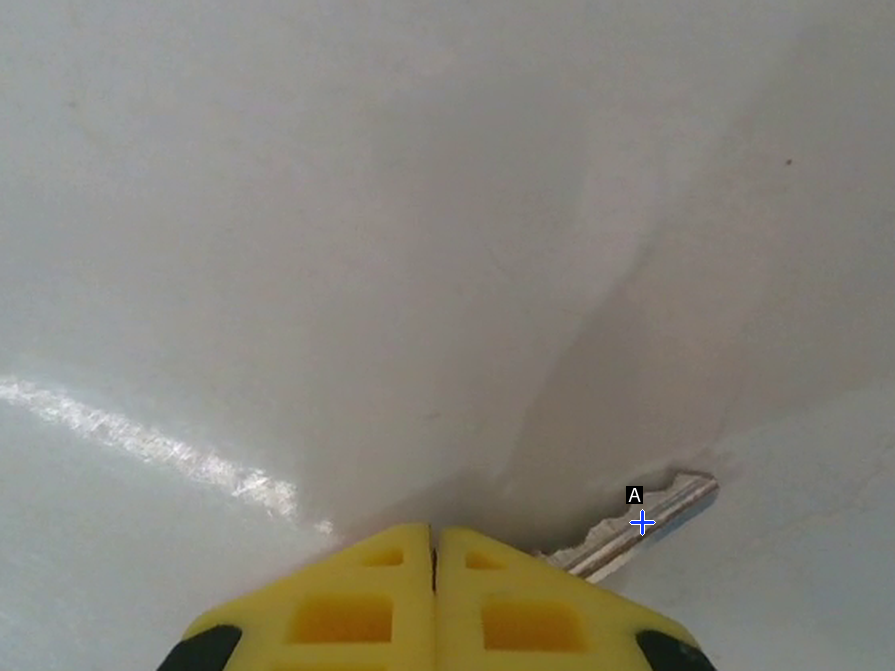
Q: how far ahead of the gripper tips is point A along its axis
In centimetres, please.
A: 0.6 cm.
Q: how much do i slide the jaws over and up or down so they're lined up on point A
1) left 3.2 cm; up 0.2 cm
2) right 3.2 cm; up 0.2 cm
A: 2
